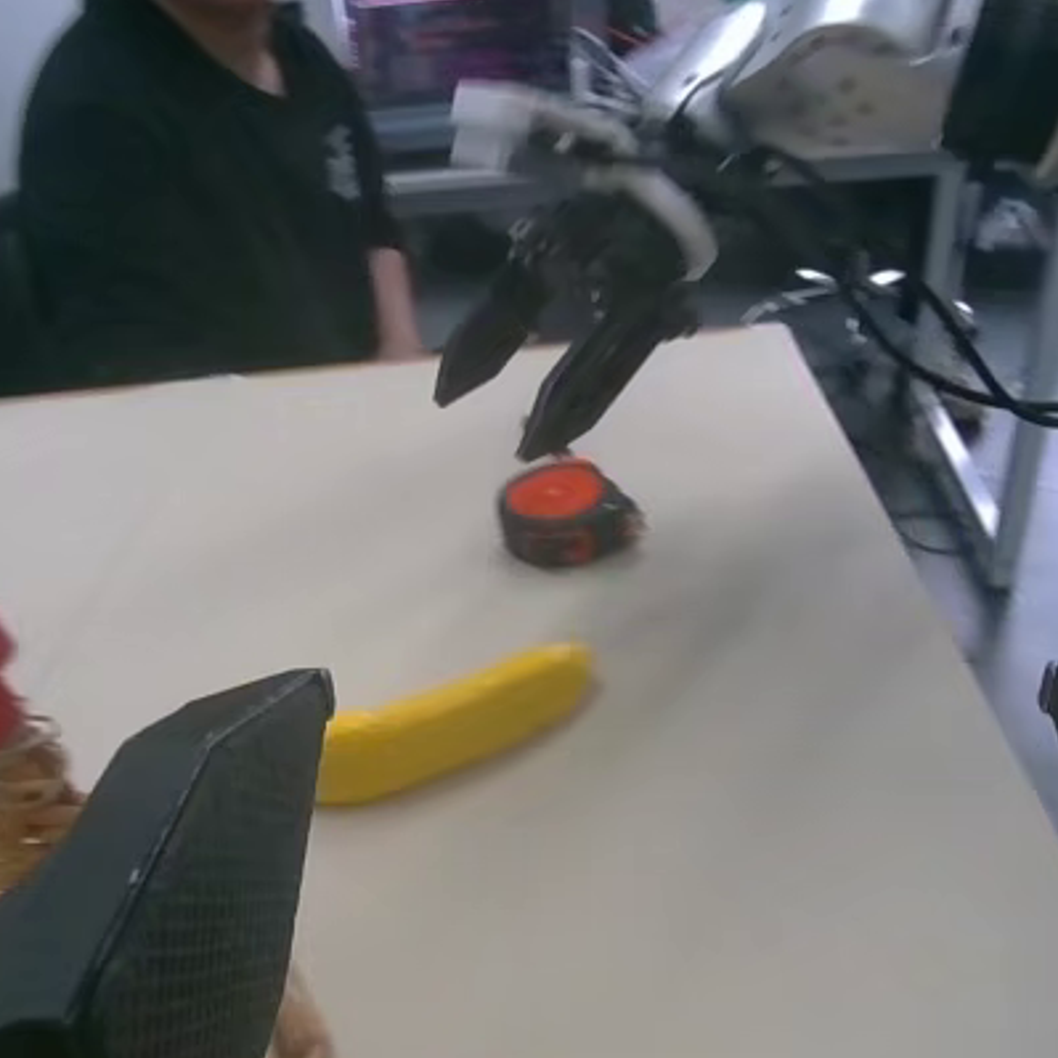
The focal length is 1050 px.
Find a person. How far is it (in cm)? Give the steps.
Pixel: (213, 171)
Opposite edges: (16, 194), (381, 159)
Apparent size = √((381 - 16)² + (194 - 159)²) = 367 px
Real size ≈ 35.7 cm
Depth = focal length × real size / apparent size = 1050 × 35.7 / 367 = 102.1 cm
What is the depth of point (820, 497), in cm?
54.0
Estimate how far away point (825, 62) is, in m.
0.357
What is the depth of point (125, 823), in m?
0.067
